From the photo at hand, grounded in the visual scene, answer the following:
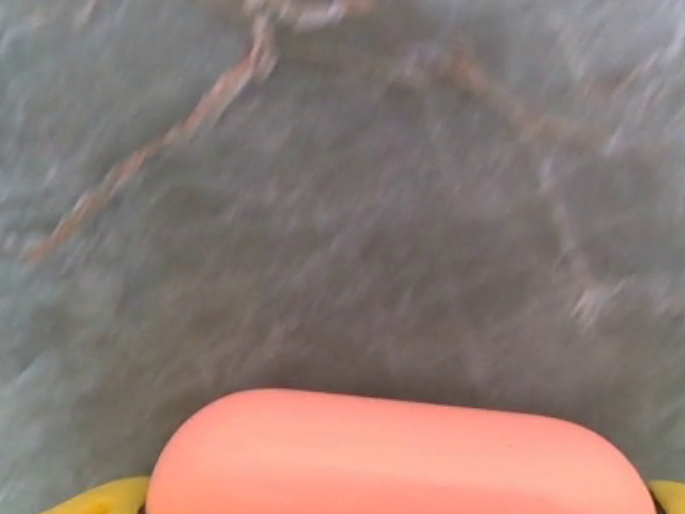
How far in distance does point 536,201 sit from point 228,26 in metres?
0.04

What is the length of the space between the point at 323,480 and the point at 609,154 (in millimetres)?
51

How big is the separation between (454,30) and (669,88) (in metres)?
0.03

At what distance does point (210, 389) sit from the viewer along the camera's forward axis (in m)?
0.10

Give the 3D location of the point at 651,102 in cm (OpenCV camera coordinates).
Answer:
(3.8, -1.9, 8.4)

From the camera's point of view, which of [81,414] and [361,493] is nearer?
[361,493]

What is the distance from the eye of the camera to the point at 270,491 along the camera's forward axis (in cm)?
7.2

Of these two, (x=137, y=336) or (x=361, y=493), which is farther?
(x=137, y=336)

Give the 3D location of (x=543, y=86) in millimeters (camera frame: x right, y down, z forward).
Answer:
(24, -21, 84)

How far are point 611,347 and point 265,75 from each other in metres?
0.06

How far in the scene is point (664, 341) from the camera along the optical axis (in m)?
0.09

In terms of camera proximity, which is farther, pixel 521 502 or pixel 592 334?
pixel 592 334

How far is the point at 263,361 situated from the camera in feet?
0.31

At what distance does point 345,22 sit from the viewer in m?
0.08

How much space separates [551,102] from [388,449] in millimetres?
45

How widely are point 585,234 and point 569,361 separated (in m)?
0.02

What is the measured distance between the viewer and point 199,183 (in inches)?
3.50

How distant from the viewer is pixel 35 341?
3.75 inches

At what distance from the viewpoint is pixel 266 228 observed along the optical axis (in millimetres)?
90

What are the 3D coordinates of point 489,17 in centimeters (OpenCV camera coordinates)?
(1.7, -2.8, 8.2)

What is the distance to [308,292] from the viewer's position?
9.2 cm
